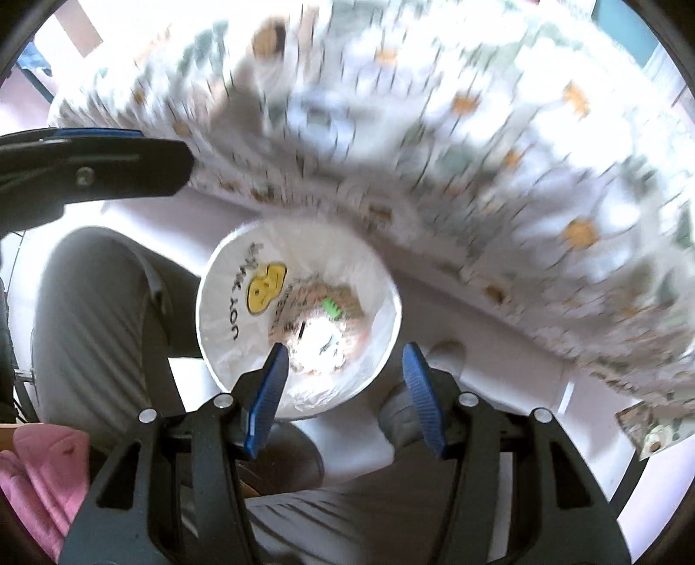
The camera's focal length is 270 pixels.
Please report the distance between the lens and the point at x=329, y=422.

20.7 in

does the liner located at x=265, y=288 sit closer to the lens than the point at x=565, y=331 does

No

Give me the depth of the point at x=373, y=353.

13.6 in

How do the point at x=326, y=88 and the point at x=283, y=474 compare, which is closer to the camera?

The point at x=326, y=88

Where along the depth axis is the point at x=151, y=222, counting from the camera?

27.4 in

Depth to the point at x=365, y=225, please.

11.1 in

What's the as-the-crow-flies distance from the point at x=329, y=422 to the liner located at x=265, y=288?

12.5 in

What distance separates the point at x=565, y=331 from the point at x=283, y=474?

17.6 in

